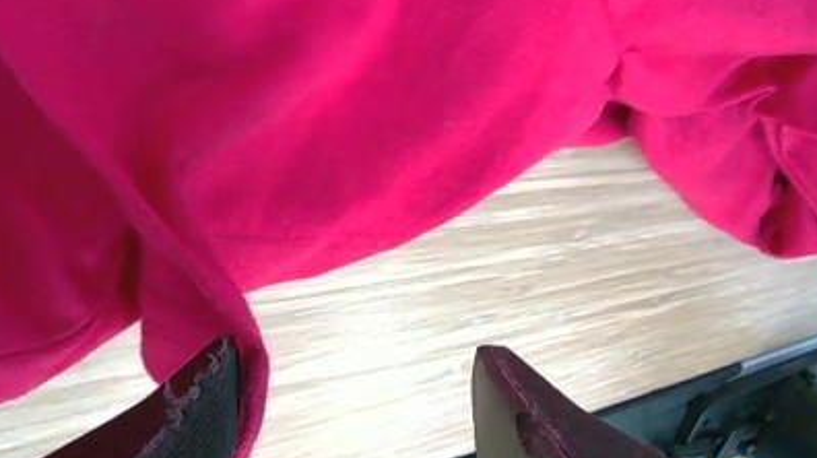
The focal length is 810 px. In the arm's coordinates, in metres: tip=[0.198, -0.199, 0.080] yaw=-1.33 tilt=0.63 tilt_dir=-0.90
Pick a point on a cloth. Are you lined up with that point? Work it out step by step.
Cloth: at (110, 42)
Where the gripper would land, going straight down: (262, 248)
Gap right in the image ~ -0.021 m
Gap up in the image ~ 0.045 m
Image right, in the arm's axes = (cos(yaw), sin(yaw)) = (cos(-1.33), sin(-1.33)) = (0.238, -0.971)
Image up, in the arm's axes = (-sin(yaw), cos(yaw)) = (0.971, 0.238)
Move = gap right * image right + gap up * image up = -0.021 * (0.238, -0.971) + 0.045 * (0.971, 0.238) = (0.039, 0.031) m
New position = tip + move = (0.198, -0.199) + (0.039, 0.031) = (0.237, -0.168) m
Length of the move = sqrt(0.039**2 + 0.031**2) = 0.050 m
Lined up (within 0.02 m)? 0.050 >= 0.02, so no
